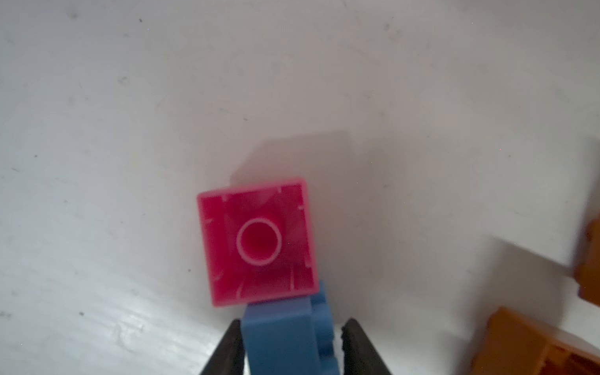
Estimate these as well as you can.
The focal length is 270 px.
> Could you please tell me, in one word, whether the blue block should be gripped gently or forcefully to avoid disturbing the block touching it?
Gently
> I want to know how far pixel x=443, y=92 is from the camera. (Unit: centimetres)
9.8
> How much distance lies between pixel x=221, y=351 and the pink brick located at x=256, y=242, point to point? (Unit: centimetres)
3.1
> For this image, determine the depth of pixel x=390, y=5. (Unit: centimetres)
9.5
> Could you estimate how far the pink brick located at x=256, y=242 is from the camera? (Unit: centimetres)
8.3
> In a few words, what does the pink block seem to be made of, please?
Hard, glossy plastic
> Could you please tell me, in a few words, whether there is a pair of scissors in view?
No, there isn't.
